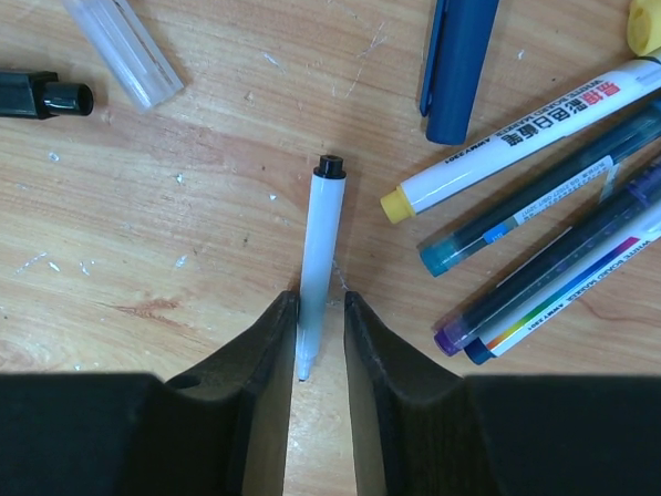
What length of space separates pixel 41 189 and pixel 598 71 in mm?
171

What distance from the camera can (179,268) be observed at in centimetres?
14.8

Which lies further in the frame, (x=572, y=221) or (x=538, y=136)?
(x=572, y=221)

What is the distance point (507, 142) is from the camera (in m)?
0.118

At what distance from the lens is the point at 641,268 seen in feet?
0.476

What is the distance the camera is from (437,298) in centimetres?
15.1

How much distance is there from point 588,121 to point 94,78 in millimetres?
138

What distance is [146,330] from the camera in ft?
0.523

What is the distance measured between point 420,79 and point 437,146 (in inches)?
0.79

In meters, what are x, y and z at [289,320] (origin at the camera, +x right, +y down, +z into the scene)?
(-0.012, 0.020, 0.122)

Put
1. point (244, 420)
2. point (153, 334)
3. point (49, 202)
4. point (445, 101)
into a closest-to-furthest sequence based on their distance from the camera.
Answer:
point (244, 420), point (445, 101), point (49, 202), point (153, 334)

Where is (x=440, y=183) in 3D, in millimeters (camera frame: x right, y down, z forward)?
(31, -18, 123)

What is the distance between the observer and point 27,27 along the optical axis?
116 mm

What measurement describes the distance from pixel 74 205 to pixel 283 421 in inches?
3.82

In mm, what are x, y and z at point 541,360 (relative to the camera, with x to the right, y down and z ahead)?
(79, 42, 162)

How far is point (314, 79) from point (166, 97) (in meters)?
0.044

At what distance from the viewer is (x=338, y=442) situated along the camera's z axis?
18.3 centimetres

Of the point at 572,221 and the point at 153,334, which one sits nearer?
the point at 572,221

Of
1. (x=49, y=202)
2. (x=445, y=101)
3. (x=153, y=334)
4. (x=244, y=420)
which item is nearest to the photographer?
(x=244, y=420)

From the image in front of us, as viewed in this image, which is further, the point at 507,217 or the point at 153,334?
the point at 153,334

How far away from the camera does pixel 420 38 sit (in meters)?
0.116

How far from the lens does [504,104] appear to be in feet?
0.403

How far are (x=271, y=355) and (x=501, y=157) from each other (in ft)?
0.267
